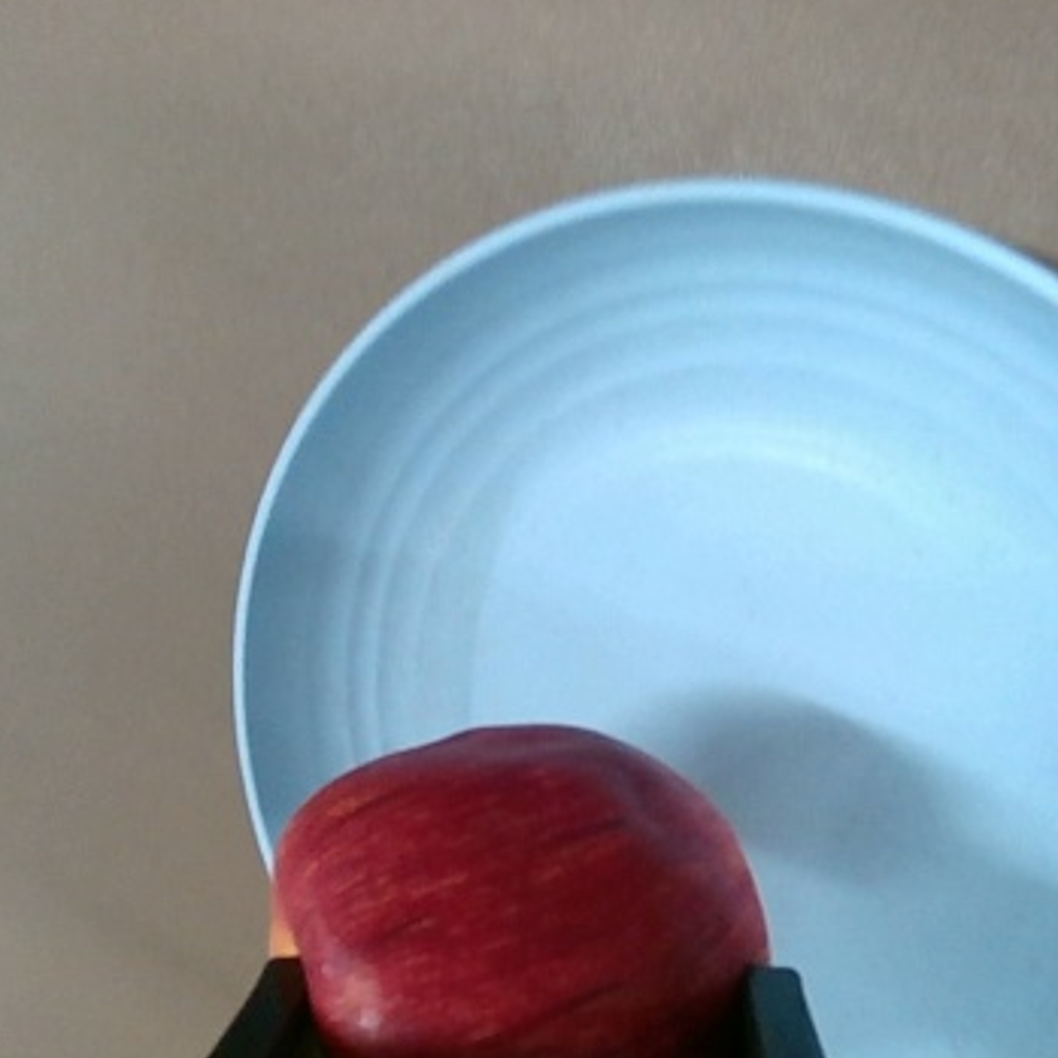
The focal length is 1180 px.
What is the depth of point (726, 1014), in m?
0.143
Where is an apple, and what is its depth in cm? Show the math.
Pixel: (519, 914)
Opposite edges: (324, 1052), (763, 920)
Size in pixels = sqrt((763 - 324)**2 + (1052 - 920)**2) = 458 px
Real size ~ 5.6 cm
Depth = focal length * real size / size in pixels = 1180 * 5.6 / 458 = 14.4 cm
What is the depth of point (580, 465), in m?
0.214
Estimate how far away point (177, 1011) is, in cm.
31.3
